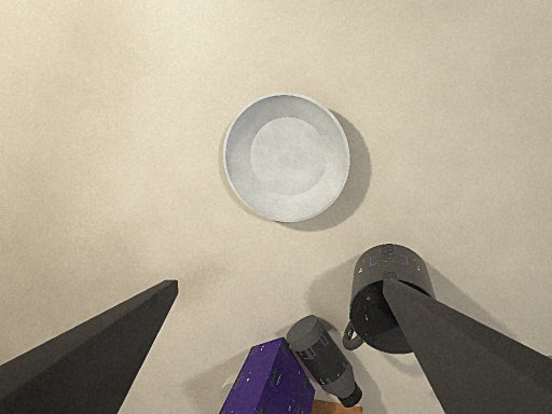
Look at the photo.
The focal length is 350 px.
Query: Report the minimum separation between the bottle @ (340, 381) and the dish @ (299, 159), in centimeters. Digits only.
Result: 12.7
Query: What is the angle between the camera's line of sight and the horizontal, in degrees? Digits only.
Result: 67
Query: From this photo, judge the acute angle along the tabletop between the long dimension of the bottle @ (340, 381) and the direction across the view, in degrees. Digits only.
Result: 53
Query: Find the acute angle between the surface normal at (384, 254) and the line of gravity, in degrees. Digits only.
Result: 90
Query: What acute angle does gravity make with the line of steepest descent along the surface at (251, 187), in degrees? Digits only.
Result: 53
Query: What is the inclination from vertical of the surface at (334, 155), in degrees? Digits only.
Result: 53
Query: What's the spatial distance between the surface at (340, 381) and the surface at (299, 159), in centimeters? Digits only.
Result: 26.6
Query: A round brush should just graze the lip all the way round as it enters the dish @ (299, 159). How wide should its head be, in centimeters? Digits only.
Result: 13.5
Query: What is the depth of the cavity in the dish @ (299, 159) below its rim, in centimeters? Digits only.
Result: 1.9
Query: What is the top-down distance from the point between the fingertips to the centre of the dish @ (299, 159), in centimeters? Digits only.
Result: 5.8
